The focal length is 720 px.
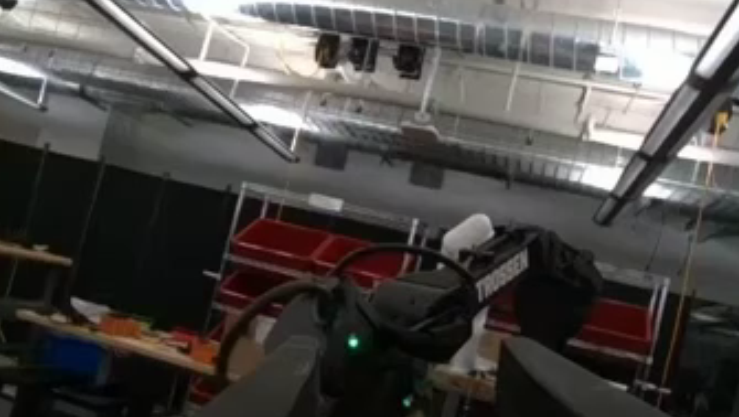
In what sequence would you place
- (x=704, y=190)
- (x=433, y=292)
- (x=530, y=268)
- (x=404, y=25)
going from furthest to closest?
1. (x=704, y=190)
2. (x=404, y=25)
3. (x=530, y=268)
4. (x=433, y=292)

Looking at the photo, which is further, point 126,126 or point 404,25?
point 126,126

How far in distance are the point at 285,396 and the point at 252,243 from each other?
434.1 centimetres

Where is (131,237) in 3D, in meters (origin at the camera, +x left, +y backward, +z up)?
(1.599, -4.745, -0.194)

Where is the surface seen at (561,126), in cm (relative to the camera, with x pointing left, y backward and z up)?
(-117.7, -447.3, 49.8)

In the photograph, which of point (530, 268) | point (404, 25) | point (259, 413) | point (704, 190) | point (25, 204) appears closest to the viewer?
point (259, 413)

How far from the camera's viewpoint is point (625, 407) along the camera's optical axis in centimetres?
8.0

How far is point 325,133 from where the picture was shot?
16.476 feet

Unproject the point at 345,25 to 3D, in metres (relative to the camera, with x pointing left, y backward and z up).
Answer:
(0.133, -3.868, 0.971)

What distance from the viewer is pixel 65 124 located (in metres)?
5.102

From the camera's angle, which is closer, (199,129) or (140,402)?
(140,402)

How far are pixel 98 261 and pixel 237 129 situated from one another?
133.0 cm

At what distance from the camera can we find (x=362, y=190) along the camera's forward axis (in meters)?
5.005

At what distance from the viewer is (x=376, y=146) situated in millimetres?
5024

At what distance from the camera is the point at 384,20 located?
3754mm

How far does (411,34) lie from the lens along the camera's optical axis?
12.483ft

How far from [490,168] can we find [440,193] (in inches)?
14.91

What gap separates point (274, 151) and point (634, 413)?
16.636 feet

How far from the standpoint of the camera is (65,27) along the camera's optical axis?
4.880 metres

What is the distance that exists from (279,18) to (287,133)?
1249mm

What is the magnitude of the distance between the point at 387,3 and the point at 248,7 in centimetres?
76.5

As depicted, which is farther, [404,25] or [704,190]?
[704,190]

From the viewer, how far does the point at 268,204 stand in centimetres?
485.5
